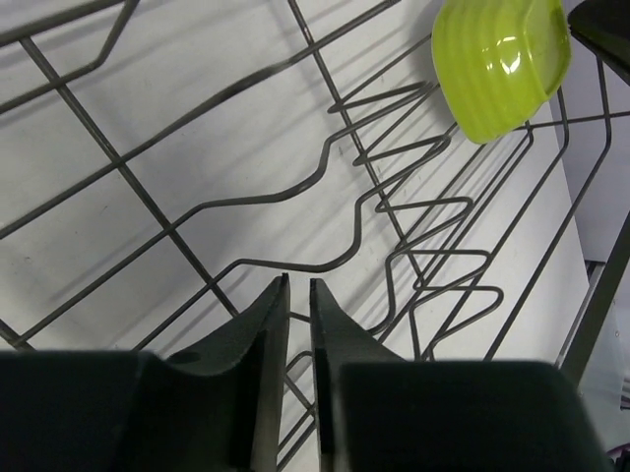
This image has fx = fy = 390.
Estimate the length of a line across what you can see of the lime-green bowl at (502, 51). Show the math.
Actual span ≈ 8.9 cm
Opposite edges: (436, 71), (566, 71)
Apparent span = 566 − 436 = 130 px
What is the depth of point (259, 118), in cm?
19.7
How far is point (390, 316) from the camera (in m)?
0.273
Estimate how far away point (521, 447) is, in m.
0.029
